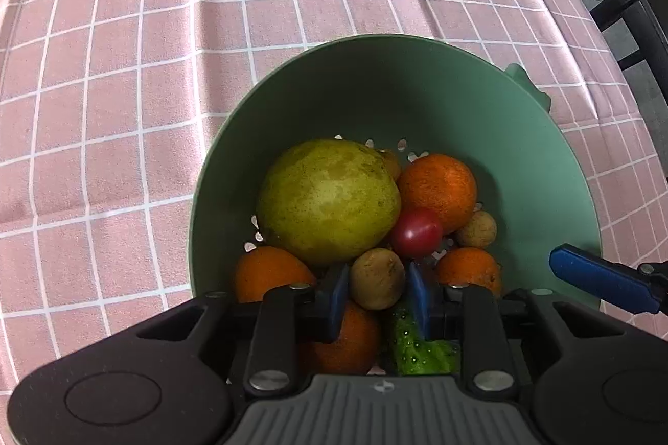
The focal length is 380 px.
> How wide does the hand have to open to take the large green-yellow fruit near (328, 203)? Answer in a sentence.
The estimated width of the large green-yellow fruit near (328, 203) is 2.5 inches.
> depth from camera for the small brown round fruit near (376, 274)
Answer in a sentence.
The small brown round fruit near (376, 274) sits 6.3 inches from the camera.
> Say how far the small brown round fruit near (376, 274) is from the large green-yellow fruit near (328, 203). Answer in a sentence.
As the crow flies, the small brown round fruit near (376, 274) to the large green-yellow fruit near (328, 203) is 1.5 inches.
> Is it the red cherry tomato or the large green-yellow fruit near (328, 203) that's farther from the camera? Answer in a sentence.
Depth comparison of the red cherry tomato and the large green-yellow fruit near (328, 203): the farther is the red cherry tomato.
